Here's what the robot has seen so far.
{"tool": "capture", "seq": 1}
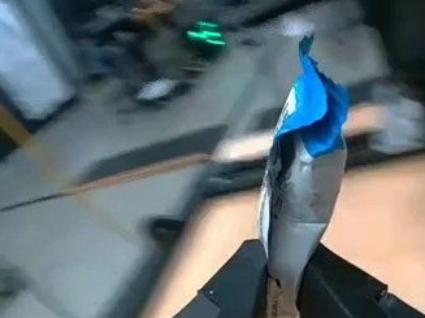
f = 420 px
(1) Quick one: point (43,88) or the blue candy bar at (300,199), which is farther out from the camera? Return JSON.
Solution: {"result": "point (43,88)"}
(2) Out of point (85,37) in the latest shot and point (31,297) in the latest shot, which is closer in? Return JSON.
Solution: {"result": "point (31,297) in the latest shot"}
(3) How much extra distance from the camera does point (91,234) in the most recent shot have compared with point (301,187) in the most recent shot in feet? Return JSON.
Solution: {"result_ft": 9.1}
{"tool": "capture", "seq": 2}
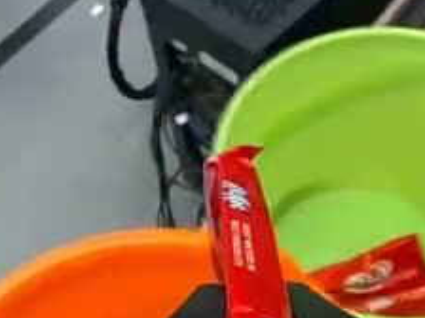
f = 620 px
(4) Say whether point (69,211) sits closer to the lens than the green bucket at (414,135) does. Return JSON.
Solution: {"result": false}
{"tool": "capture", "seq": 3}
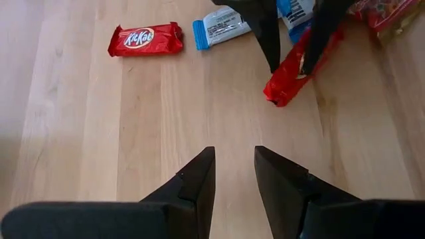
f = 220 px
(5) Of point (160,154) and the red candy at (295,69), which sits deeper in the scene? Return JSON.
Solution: {"result": "point (160,154)"}
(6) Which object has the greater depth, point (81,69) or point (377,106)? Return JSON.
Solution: {"result": "point (81,69)"}
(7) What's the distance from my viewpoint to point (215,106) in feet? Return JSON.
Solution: {"result_ft": 0.6}
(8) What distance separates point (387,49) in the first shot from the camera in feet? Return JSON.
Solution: {"result_ft": 1.5}
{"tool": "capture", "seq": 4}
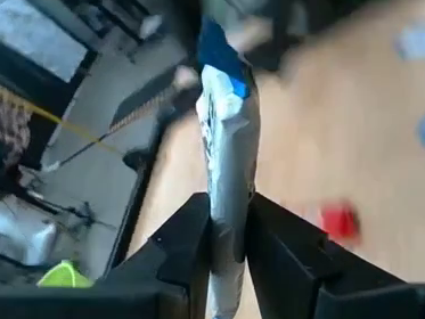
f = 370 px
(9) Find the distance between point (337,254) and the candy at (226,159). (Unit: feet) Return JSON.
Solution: {"result_ft": 0.1}
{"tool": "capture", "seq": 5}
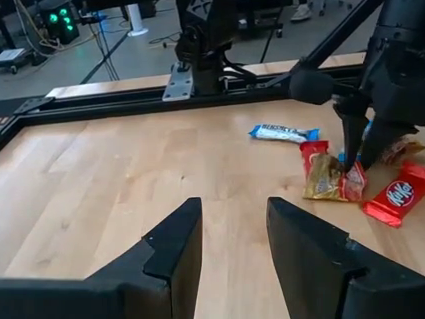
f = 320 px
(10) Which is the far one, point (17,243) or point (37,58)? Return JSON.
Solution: {"result": "point (37,58)"}
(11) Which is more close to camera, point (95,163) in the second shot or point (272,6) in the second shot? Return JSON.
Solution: {"result": "point (272,6) in the second shot"}
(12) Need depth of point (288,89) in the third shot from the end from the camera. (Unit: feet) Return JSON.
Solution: {"result_ft": 0.5}
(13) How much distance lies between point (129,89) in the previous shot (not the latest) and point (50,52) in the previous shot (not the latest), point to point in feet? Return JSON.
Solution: {"result_ft": 5.7}
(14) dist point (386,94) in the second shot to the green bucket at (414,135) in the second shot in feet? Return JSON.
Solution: {"result_ft": 0.1}
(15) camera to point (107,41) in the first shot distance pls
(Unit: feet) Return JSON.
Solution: {"result_ft": 15.6}
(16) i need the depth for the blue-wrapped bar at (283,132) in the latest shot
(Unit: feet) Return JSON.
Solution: {"result_ft": 1.5}
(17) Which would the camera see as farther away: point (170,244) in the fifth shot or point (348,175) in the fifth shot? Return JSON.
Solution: {"result": "point (348,175) in the fifth shot"}
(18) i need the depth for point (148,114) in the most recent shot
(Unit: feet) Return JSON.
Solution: {"result_ft": 1.9}
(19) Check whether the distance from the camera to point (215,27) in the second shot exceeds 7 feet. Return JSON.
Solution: {"result": false}
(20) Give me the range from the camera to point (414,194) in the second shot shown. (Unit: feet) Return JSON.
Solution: {"result_ft": 1.2}
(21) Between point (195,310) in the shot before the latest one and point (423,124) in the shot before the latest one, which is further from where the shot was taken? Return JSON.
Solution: {"result": "point (423,124) in the shot before the latest one"}
